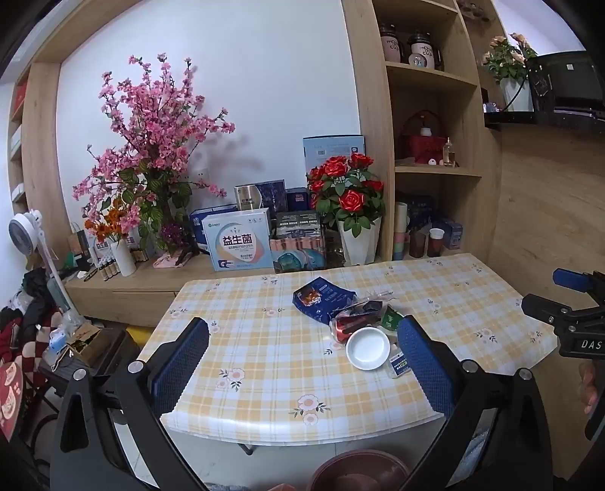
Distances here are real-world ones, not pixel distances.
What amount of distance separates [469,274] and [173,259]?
1.34m

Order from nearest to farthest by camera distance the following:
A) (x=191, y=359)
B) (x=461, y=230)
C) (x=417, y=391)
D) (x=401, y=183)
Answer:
(x=191, y=359) → (x=417, y=391) → (x=461, y=230) → (x=401, y=183)

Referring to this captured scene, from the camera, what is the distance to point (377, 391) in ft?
1.25

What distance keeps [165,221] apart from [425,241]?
4.025 ft

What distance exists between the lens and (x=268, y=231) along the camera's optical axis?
2.917ft

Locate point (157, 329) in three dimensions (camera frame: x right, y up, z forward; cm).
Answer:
(-44.5, -24.4, 59.4)

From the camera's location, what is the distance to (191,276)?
950mm

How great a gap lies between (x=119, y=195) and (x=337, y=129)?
114.2cm

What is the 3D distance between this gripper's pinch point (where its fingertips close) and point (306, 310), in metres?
0.51

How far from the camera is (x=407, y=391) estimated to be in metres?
0.36

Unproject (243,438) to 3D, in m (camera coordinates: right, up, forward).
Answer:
(-0.107, -0.352, 0.322)

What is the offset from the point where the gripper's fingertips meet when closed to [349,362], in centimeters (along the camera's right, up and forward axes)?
(10.6, -20.9, 33.2)

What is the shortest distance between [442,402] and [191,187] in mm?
1213

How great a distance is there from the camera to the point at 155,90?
2.165 ft

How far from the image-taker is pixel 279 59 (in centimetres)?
82.7

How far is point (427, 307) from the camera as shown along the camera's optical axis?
0.58 m

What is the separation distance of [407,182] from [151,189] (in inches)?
47.73

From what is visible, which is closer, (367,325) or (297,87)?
(367,325)

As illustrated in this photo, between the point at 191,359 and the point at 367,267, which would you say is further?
the point at 367,267

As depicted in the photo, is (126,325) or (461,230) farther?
(126,325)

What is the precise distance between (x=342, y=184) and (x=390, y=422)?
2.154ft

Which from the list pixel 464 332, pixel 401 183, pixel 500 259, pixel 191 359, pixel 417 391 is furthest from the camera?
pixel 401 183

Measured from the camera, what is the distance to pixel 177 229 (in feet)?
3.48

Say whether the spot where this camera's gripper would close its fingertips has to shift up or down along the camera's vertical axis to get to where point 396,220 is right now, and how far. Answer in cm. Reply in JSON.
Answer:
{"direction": "up", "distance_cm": 14.9}

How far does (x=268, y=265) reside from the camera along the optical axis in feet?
3.11

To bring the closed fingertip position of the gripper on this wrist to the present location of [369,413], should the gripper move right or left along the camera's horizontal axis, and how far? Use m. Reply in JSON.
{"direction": "right", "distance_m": 0.126}

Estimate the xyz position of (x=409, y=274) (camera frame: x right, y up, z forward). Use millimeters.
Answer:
(380, -80, 749)
